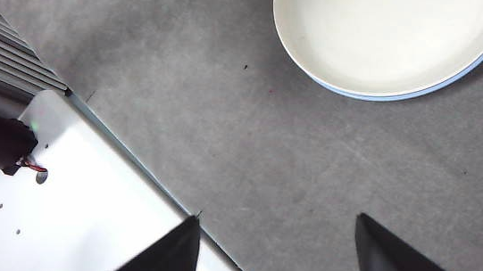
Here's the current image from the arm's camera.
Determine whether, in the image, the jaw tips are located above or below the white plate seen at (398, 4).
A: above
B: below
B: below

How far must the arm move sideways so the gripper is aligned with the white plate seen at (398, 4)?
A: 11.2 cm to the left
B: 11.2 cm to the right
B: 11.2 cm to the right

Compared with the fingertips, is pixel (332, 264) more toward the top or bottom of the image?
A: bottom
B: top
A: bottom

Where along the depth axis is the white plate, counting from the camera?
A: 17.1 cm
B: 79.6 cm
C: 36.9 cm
C: 36.9 cm

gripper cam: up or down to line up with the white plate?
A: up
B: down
A: up

